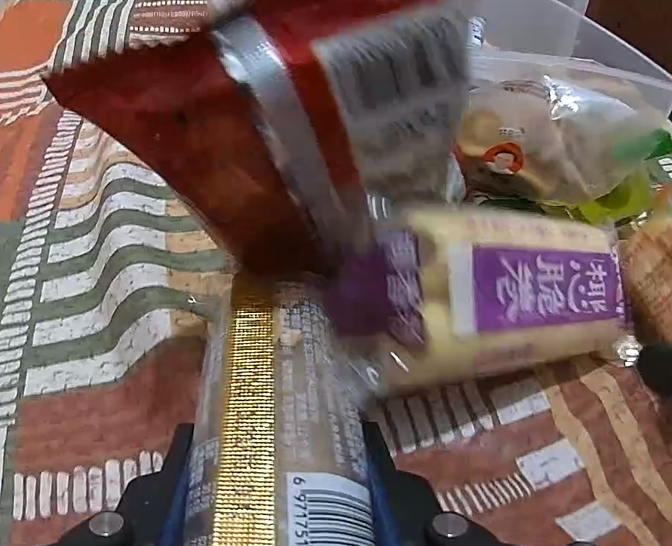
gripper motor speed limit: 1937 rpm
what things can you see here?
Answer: a red packet, a yellow and purple packet, a clear package with a gold stripe, and a clear plastic container with more packets in it.
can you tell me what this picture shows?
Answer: a gripper is at a long clear package with a gold stripe, with other snack-like packets and a clear plastic container around it on a patterned cloth.
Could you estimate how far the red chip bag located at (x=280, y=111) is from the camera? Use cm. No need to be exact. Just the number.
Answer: 9
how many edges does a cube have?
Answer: 12 edges
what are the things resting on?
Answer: a patterned cloth with stripes
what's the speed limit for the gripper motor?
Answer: 1937 rpm
